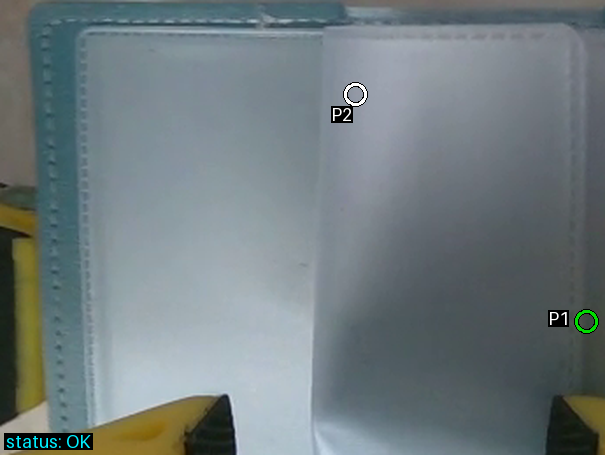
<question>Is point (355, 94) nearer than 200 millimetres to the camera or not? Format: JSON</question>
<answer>{"value": true}</answer>
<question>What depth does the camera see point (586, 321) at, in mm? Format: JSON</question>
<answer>{"value_mm": 89}</answer>
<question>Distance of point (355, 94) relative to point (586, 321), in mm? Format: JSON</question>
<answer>{"value_mm": 45}</answer>
